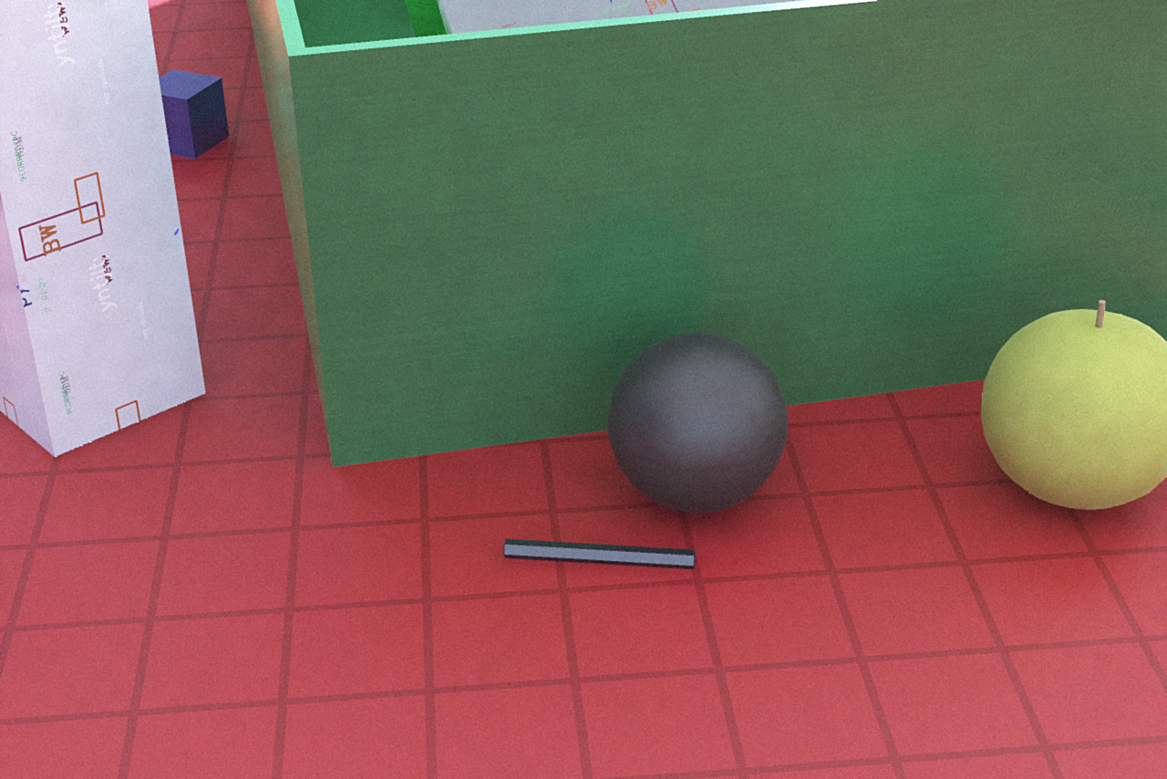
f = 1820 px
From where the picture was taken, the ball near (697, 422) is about 641mm away.
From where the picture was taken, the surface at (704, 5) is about 683mm away.
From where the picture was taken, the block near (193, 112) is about 951mm away.
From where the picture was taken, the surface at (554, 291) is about 694mm away.
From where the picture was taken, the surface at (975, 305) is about 740mm away.
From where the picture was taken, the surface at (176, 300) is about 732mm away.
